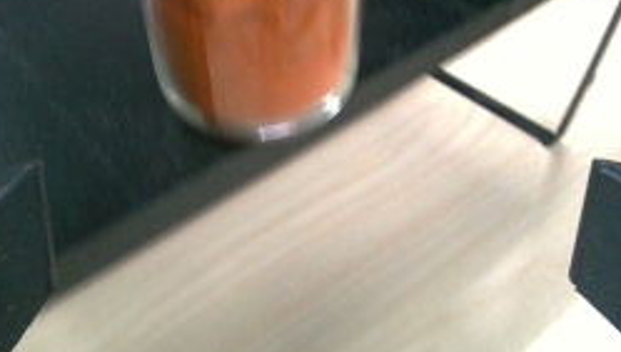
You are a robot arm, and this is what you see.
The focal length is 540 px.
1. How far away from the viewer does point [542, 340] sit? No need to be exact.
0.26 m
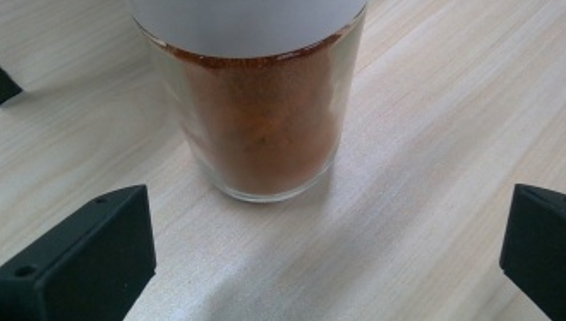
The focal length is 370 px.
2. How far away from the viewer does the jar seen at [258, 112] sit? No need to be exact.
0.10 m
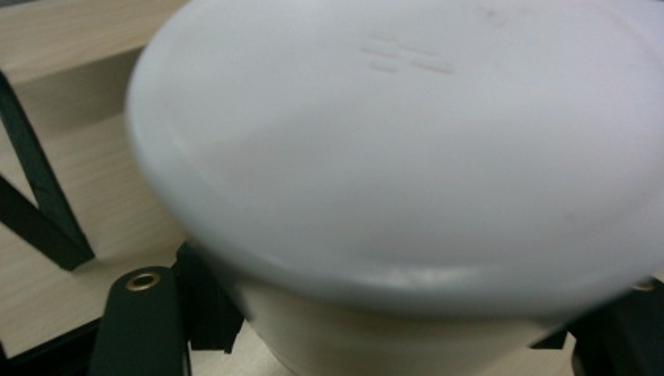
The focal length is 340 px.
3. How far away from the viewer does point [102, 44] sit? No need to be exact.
0.23 m
